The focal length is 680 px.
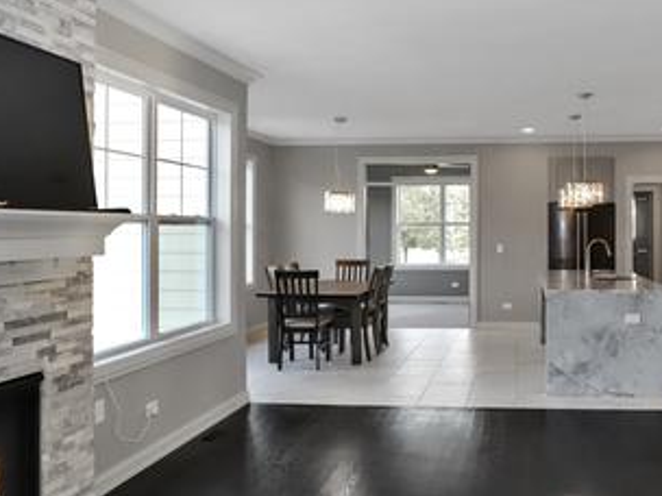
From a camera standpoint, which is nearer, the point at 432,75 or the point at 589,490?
the point at 589,490

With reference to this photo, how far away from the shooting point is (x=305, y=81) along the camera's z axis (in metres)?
5.97

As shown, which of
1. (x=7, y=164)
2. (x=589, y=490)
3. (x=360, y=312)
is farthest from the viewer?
(x=360, y=312)

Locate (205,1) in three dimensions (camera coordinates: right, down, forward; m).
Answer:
(-0.67, -1.38, 3.90)

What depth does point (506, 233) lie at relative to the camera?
9232 millimetres

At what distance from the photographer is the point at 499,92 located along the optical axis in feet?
20.1

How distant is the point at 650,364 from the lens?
5365 millimetres

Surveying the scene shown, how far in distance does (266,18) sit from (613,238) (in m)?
6.34

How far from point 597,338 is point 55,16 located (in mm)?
4444

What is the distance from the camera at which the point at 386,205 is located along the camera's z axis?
12487 mm

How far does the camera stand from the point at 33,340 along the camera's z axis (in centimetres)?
327

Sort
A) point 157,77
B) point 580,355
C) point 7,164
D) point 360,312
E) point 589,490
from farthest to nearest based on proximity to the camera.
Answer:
1. point 360,312
2. point 580,355
3. point 157,77
4. point 589,490
5. point 7,164

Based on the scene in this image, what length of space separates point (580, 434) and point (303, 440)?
1874mm

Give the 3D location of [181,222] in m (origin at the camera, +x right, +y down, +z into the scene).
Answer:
(-0.98, -0.18, 4.88)

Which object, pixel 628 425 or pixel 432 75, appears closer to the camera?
pixel 628 425

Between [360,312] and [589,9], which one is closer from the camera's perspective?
[589,9]

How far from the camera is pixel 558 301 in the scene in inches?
217

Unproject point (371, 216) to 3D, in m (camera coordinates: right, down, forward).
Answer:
(0.79, -0.60, 12.58)

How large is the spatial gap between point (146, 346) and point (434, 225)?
8578mm

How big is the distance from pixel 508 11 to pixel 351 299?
145 inches

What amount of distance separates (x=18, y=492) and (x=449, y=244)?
385 inches

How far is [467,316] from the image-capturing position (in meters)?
10.4

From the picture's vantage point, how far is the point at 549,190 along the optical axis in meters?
9.04
